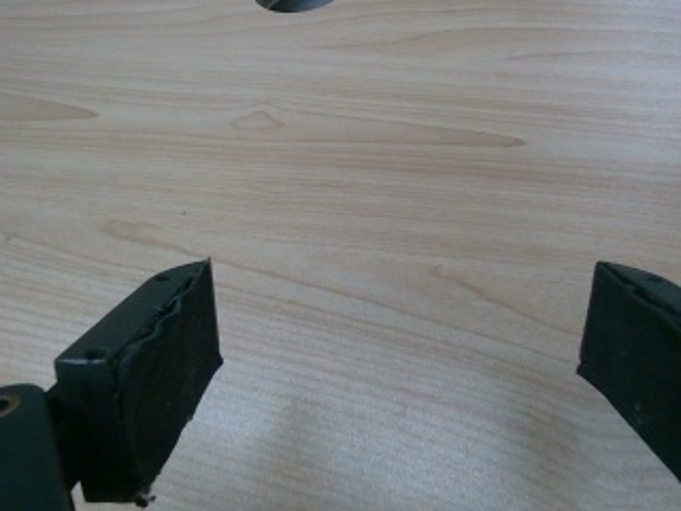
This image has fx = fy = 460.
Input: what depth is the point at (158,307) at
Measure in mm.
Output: 76
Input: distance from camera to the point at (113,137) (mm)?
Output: 194
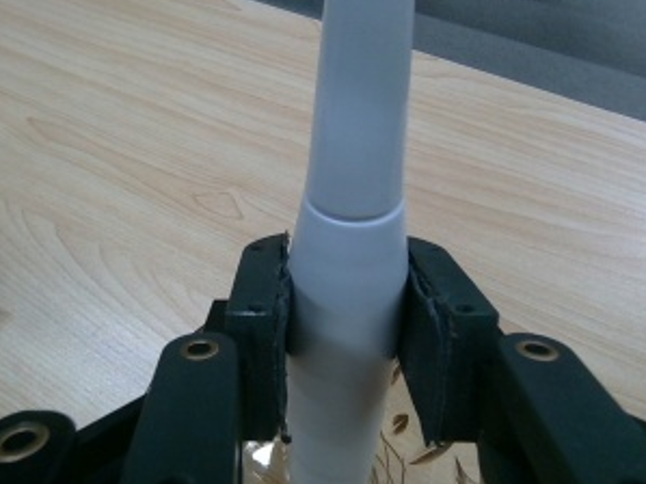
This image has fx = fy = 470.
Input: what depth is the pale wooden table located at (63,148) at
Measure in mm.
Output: 271
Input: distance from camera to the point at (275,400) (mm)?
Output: 78
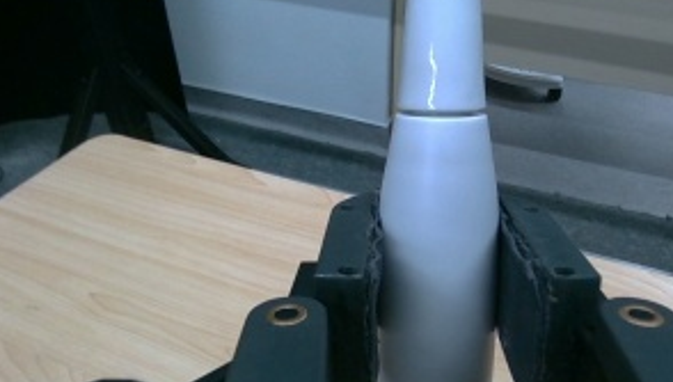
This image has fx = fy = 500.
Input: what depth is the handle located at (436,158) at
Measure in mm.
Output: 84
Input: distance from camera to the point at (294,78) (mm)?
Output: 1529
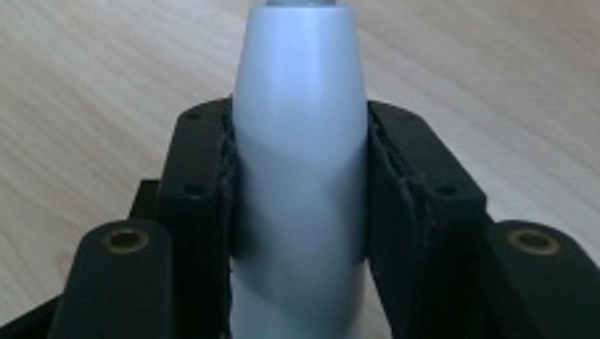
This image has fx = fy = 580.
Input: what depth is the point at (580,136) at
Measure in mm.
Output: 184
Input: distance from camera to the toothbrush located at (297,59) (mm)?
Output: 85
